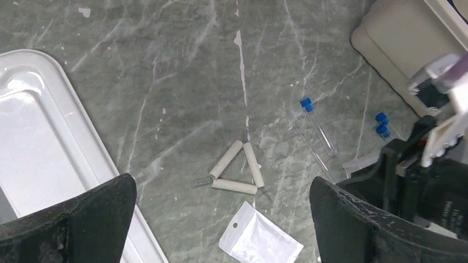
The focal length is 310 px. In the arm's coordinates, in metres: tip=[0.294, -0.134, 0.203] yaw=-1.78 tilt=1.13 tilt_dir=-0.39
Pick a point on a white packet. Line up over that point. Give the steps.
White packet: pixel (254, 242)
Going straight down, the gripper lands at: (162, 196)
Error right in the image ≈ 0.106 m
Error up in the image ≈ -0.049 m
Image right, in the arm's axes = (cos(yaw), sin(yaw)) = (cos(-1.78), sin(-1.78)) = (-0.208, -0.978)
Image up, in the arm's axes = (-sin(yaw), cos(yaw)) = (0.978, -0.208)
Move = error right × image right + error up × image up = 0.106 × (-0.208, -0.978) + (-0.049) × (0.978, -0.208) = (-0.070, -0.093) m
New position = tip + move = (0.294, -0.134) + (-0.070, -0.093) = (0.224, -0.227) m
Distance to move = √((-0.070)² + (-0.093)²) = 0.116 m
Lined up already (within 0.02 m)? 0.116 ≥ 0.02, so no
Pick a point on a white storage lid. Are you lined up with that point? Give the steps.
White storage lid: pixel (9, 108)
Going straight down, the gripper lands at: (162, 196)
Error right in the image ≈ -0.148 m
Error up in the image ≈ 0.075 m
Image right, in the arm's axes = (cos(yaw), sin(yaw)) = (cos(-1.78), sin(-1.78)) = (-0.208, -0.978)
Image up, in the arm's axes = (-sin(yaw), cos(yaw)) = (0.978, -0.208)
Move = error right × image right + error up × image up = -0.148 × (-0.208, -0.978) + 0.075 × (0.978, -0.208) = (0.104, 0.129) m
New position = tip + move = (0.294, -0.134) + (0.104, 0.129) = (0.398, -0.005) m
Distance to move = √(0.104² + 0.129²) = 0.166 m
Lined up (within 0.02 m)? 0.166 ≥ 0.02, so no
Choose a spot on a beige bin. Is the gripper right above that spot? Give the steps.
Beige bin: pixel (411, 30)
Going straight down, the gripper lands at: (162, 196)
Error right in the image ≈ 0.268 m
Error up in the image ≈ 0.201 m
Image right, in the arm's axes = (cos(yaw), sin(yaw)) = (cos(-1.78), sin(-1.78)) = (-0.208, -0.978)
Image up, in the arm's axes = (-sin(yaw), cos(yaw)) = (0.978, -0.208)
Move = error right × image right + error up × image up = 0.268 × (-0.208, -0.978) + 0.201 × (0.978, -0.208) = (0.141, -0.304) m
New position = tip + move = (0.294, -0.134) + (0.141, -0.304) = (0.435, -0.438) m
Distance to move = √(0.141² + (-0.304)²) = 0.335 m
Lined up (within 0.02 m)? 0.335 ≥ 0.02, so no
